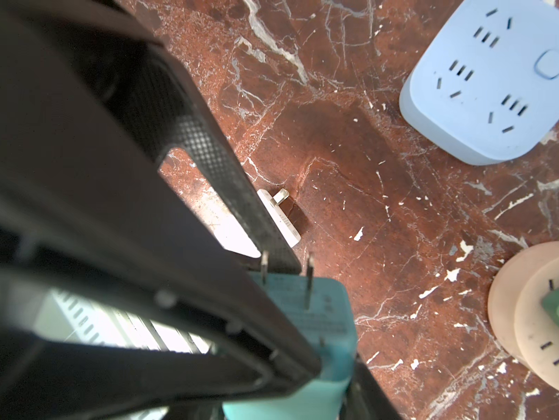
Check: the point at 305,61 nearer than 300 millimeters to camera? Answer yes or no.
Yes.
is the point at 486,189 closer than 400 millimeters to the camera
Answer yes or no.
Yes.
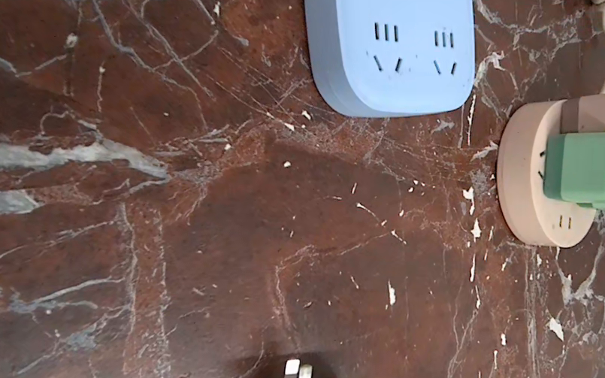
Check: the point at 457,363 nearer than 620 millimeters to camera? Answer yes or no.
Yes.
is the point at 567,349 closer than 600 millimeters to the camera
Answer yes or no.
Yes.
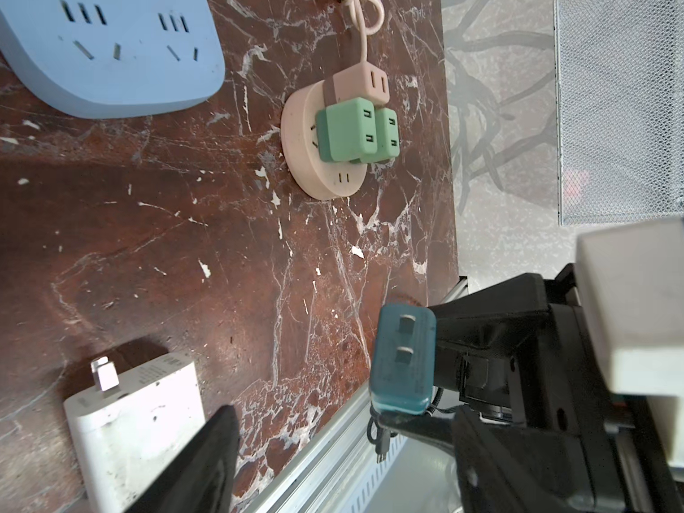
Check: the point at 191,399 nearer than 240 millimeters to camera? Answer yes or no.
Yes.
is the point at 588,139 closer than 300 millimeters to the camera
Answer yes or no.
No.
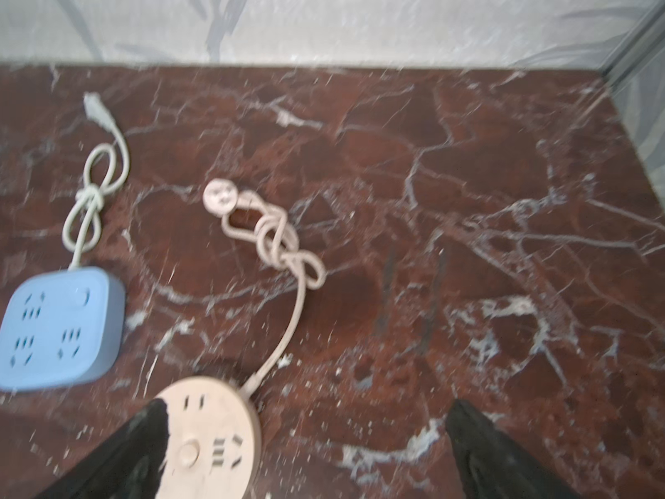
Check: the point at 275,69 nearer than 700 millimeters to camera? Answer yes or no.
Yes.
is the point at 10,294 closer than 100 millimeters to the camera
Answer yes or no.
No.
